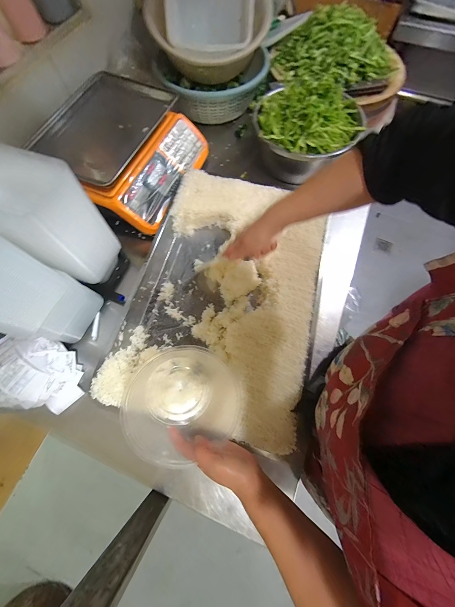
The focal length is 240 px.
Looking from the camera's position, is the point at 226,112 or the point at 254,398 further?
the point at 226,112

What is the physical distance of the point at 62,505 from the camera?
1113 mm

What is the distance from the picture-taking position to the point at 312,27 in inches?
27.86

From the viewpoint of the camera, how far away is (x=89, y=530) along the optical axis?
3.621 feet

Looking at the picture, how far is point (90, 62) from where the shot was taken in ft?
2.015

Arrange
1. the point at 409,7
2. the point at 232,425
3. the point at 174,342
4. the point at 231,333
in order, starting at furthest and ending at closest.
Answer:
the point at 409,7 → the point at 174,342 → the point at 231,333 → the point at 232,425

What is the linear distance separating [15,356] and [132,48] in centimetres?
87.9

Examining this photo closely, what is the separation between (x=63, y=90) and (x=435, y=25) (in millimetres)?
1543

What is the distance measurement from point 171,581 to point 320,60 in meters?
2.349

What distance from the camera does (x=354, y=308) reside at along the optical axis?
1049 millimetres

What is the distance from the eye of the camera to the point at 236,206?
59.2 centimetres

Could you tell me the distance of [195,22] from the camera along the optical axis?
0.673m

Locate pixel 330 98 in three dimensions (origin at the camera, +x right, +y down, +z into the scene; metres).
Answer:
(0.234, -0.467, 0.540)

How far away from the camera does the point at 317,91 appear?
542 millimetres

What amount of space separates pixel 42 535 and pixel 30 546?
0.067 metres

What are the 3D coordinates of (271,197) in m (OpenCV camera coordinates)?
(0.110, -0.261, 0.584)

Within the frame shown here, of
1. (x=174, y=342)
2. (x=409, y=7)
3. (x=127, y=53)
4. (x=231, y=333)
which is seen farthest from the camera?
(x=409, y=7)

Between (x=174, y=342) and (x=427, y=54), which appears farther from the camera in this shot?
(x=427, y=54)

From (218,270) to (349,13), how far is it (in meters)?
0.876

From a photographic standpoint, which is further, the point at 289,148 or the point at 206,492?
the point at 289,148

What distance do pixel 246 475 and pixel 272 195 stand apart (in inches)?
22.46

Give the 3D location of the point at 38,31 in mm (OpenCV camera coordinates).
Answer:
(-412, -592, 517)

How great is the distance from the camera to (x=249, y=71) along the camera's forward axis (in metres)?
0.760
